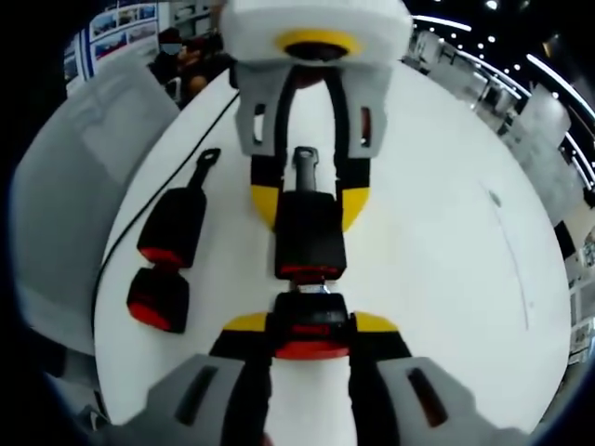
Q: How much extra depth does the surface at (202, 75) have over the surface at (336, 364)?
A: 95.7 centimeters.
Q: What is the distance between the surface at (174, 267) and the surface at (183, 146), measured point to point?
A: 19.3 centimeters.
Q: For the log: distance between the surface at (202, 75) and the surface at (421, 243)?
A: 181.0 centimeters.
